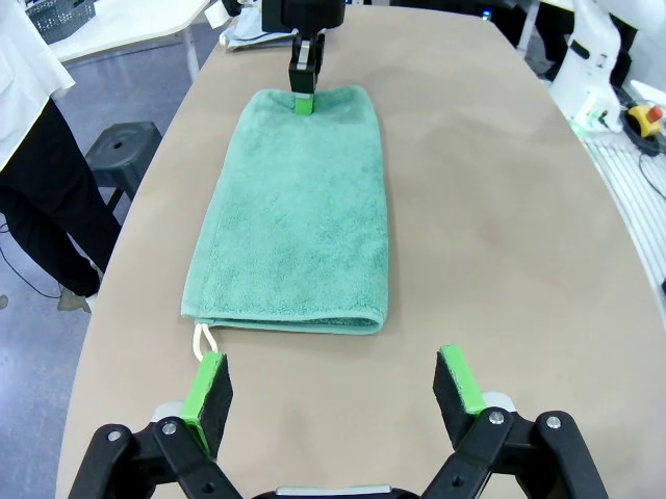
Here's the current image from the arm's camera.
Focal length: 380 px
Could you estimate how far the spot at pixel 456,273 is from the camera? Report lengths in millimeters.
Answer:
It's roughly 333 millimeters from the lens.
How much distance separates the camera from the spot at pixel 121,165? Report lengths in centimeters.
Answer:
I'd estimate 110.3 centimeters.
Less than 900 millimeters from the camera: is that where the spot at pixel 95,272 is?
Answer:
no
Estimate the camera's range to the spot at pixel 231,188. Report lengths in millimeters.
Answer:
About 392 millimeters from the camera.
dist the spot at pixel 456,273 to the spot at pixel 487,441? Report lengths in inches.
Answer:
Roughly 10.4 inches.
